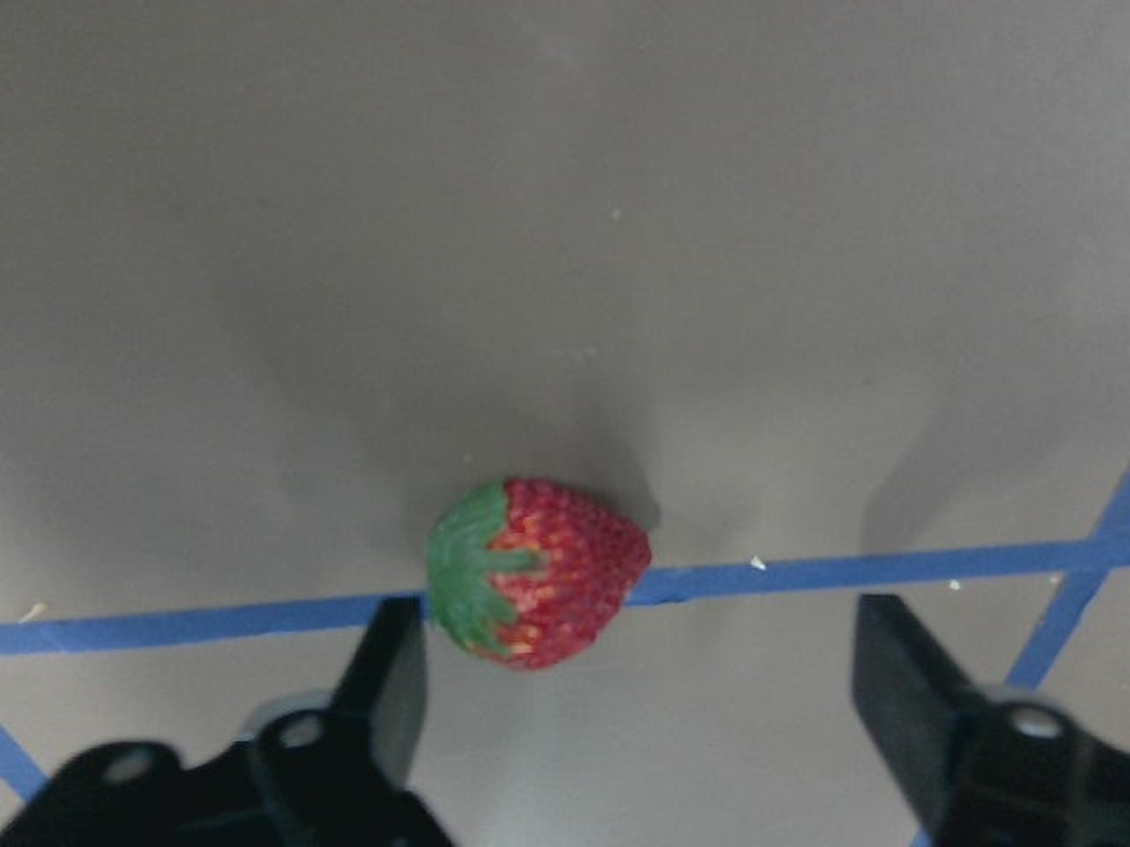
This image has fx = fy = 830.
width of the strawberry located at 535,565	32 mm
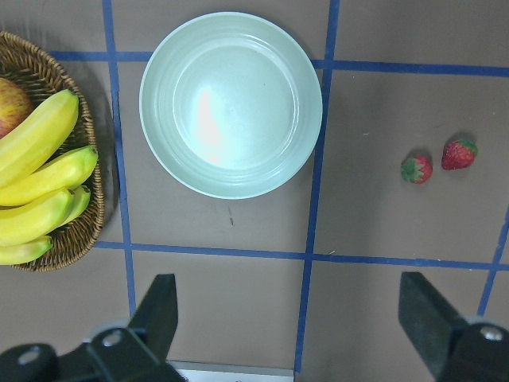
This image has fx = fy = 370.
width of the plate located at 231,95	195 mm
